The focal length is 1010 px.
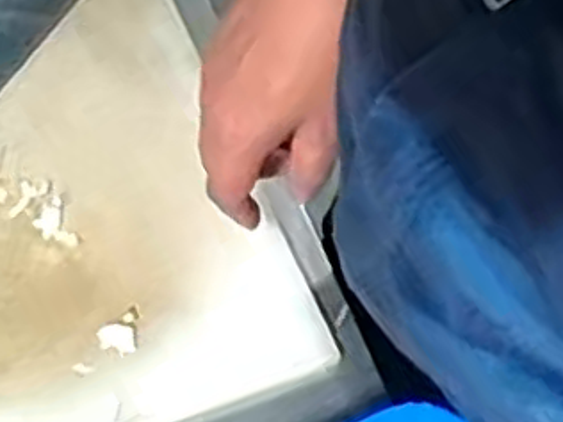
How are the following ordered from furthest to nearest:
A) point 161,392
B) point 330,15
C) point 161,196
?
point 161,196 > point 161,392 > point 330,15

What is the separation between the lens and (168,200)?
637 mm

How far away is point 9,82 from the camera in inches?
26.84

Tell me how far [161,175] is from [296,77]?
0.192 m

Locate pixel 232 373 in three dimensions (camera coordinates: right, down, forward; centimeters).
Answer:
(-2.9, 9.5, 59.3)

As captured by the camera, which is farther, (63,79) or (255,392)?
(63,79)

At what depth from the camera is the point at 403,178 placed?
0.298 m

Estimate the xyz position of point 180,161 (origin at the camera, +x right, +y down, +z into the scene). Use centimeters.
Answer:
(-6.5, -3.2, 64.8)

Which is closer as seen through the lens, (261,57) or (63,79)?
(261,57)

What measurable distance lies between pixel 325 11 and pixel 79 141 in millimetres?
247

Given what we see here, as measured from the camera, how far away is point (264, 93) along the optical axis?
48.1 cm

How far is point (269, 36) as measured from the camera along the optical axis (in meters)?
0.474

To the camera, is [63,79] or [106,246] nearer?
[106,246]

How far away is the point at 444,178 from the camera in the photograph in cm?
27.8

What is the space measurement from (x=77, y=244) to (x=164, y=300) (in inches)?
2.60

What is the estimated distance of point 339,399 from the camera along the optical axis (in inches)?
23.63

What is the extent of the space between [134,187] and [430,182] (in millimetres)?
377

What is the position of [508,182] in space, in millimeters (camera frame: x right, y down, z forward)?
(54, -7, 254)

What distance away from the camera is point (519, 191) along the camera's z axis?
0.829ft

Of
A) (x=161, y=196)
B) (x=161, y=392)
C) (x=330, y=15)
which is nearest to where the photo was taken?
(x=330, y=15)

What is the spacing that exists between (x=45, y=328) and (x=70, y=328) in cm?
1.5

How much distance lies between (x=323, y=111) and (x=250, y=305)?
0.165m

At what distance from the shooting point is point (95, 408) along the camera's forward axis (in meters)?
0.570
